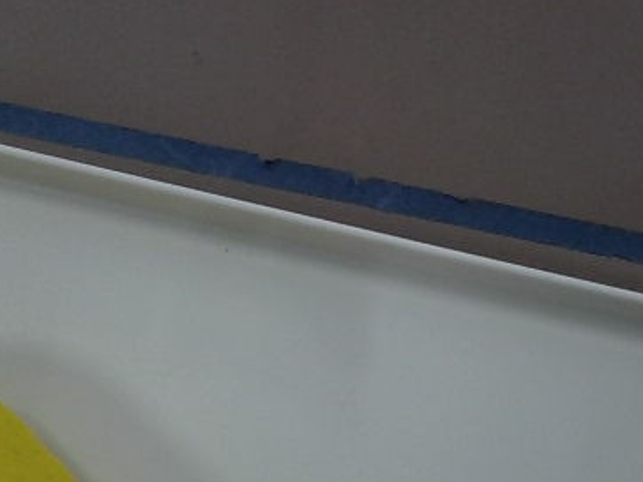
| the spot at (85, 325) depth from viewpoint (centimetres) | 26.2 |
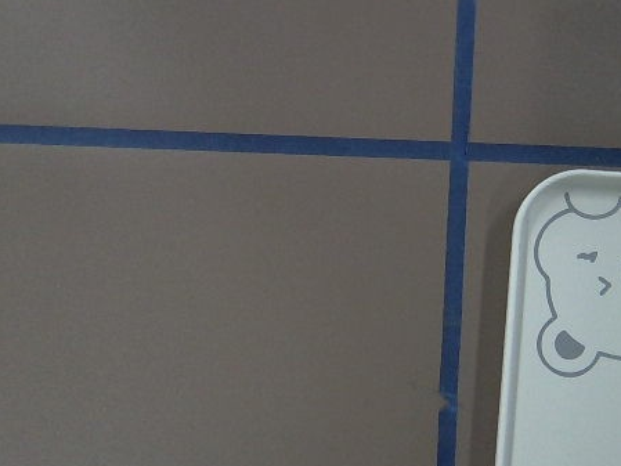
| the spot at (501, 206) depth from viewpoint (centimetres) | 34.3 |
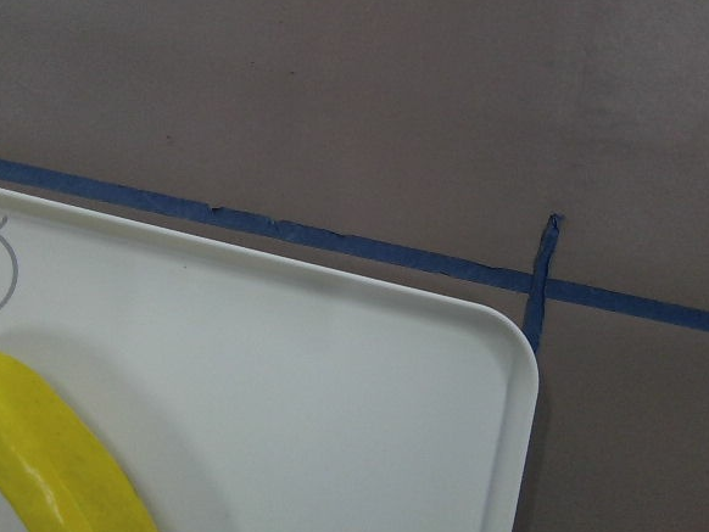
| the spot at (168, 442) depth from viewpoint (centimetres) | 26.3 |
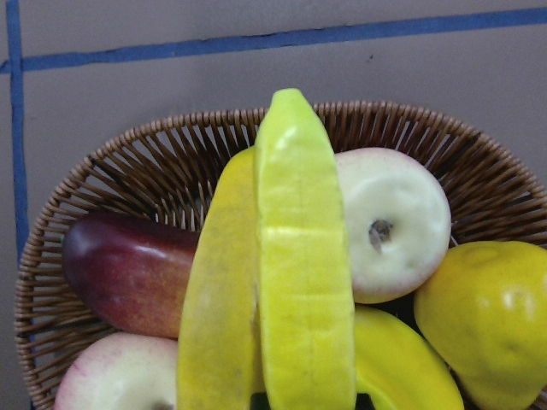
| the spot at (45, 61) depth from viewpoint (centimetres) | 27.1 |
